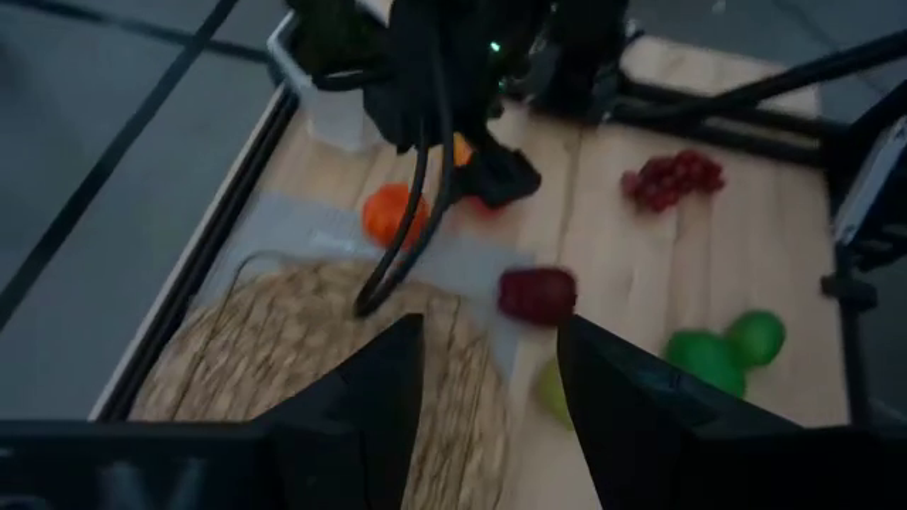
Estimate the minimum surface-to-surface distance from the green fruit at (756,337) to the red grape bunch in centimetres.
15.0
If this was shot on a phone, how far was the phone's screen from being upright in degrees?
65
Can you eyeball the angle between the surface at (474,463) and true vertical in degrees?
89
